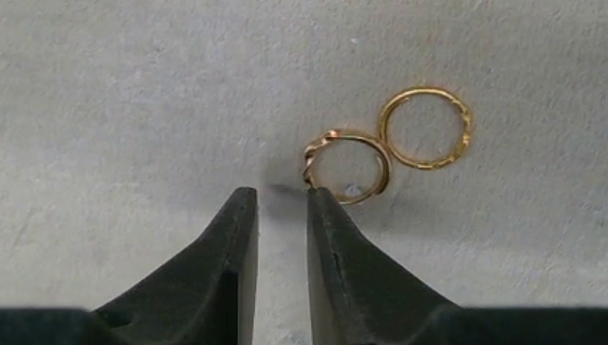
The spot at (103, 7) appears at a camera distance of 5.6 inches.
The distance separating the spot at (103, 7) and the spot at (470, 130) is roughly 3.6 inches.
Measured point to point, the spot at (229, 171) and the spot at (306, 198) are 0.8 inches apart.
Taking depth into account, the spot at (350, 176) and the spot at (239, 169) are 1.1 inches apart.
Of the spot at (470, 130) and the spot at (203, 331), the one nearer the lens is the spot at (203, 331).
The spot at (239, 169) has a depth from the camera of 6.3 inches.
